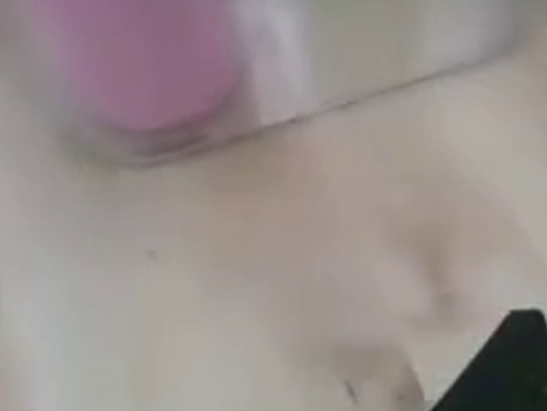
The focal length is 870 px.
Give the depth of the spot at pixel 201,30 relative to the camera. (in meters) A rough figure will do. Roughly 0.22 meters.
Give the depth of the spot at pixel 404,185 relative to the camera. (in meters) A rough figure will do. Roughly 0.24 meters.
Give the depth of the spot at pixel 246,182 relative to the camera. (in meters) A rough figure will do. Roughly 0.25 meters.
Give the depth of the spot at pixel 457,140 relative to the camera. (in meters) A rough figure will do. Roughly 0.25 meters.
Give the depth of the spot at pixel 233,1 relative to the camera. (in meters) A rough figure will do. Roughly 0.21 meters.
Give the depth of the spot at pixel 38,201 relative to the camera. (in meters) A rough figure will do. Roughly 0.25 meters.
